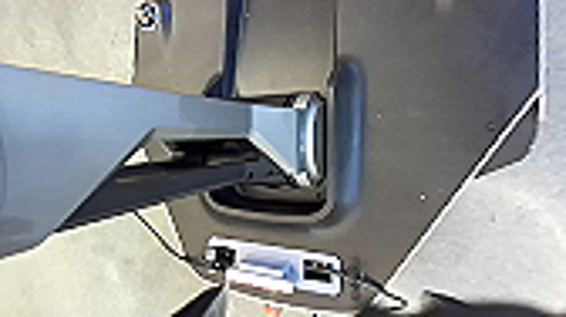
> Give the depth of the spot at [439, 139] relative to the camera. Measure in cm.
36.2cm
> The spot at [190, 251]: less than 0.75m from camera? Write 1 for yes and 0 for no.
1
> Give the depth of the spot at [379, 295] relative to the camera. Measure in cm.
38.7cm
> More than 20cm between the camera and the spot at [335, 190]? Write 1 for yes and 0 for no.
1
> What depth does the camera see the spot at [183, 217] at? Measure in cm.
53.3cm
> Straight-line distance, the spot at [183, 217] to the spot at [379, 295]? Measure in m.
0.336m
